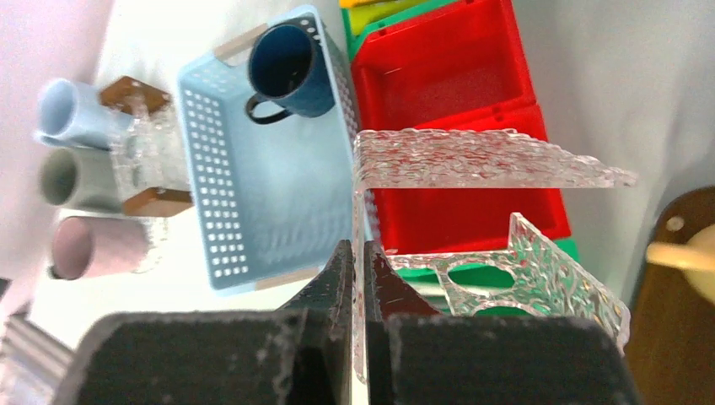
Tell me the depth offset from the point at (682, 229) to the point at (207, 213). Tell me briefly.
Answer:
It's 12.9 cm farther away.
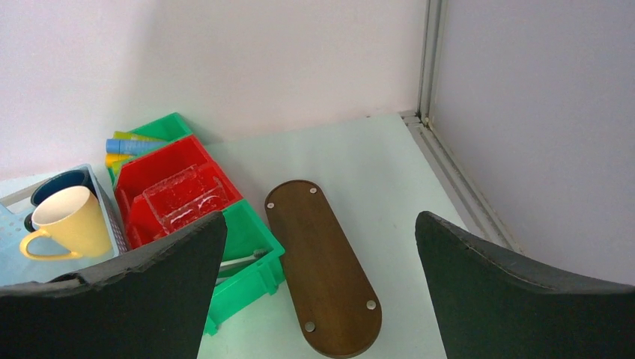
Tell me the depth offset from the point at (195, 237) to the point at (380, 63). Tell me briefly.
Answer:
It's 58.7 cm farther away.
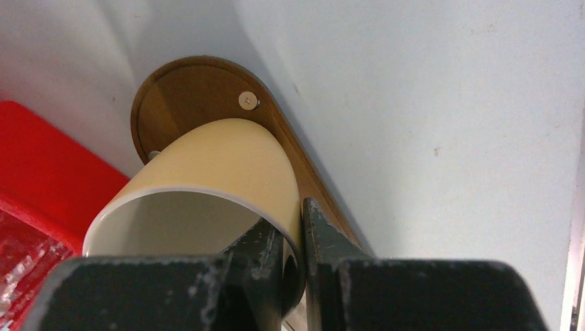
Tell me the depth offset from the point at (292, 221) to the point at (359, 91). Tell me briefly.
Answer:
It's 9.6 cm farther away.
